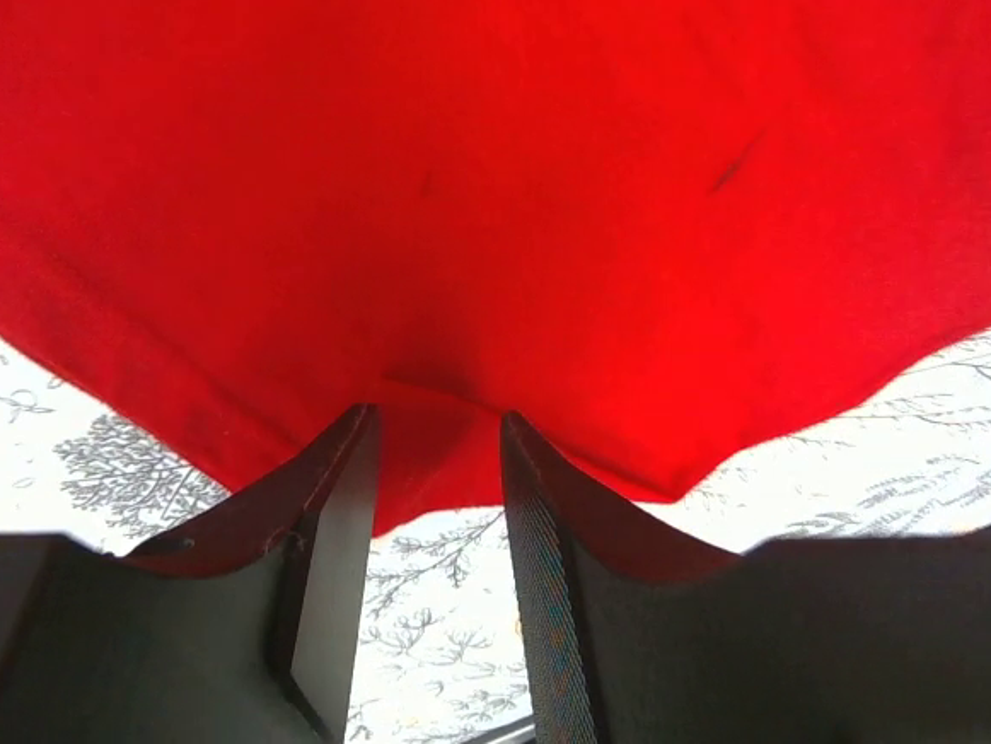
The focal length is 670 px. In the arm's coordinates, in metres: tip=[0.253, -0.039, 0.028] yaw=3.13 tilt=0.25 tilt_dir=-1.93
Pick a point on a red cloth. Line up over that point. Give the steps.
Red cloth: at (645, 188)
Going straight down, the gripper lands at: (429, 373)
Offset right in the picture ≈ 0.044 m
Offset up in the picture ≈ 0.047 m
Picture right, in the arm's axes = (cos(yaw), sin(yaw)) = (cos(3.13), sin(3.13)) = (-1.000, 0.012)
Picture up, in the arm's axes = (-sin(yaw), cos(yaw)) = (-0.012, -1.000)
Move = offset right × picture right + offset up × picture up = 0.044 × (-1.000, 0.012) + 0.047 × (-0.012, -1.000) = (-0.045, -0.046) m
Target = tip + move = (0.253, -0.039) + (-0.045, -0.046) = (0.208, -0.085) m
Length of the move = √((-0.045)² + (-0.046)²) = 0.064 m
Lined up before the move (within 0.02 m)? 0.064 ≥ 0.02, so no
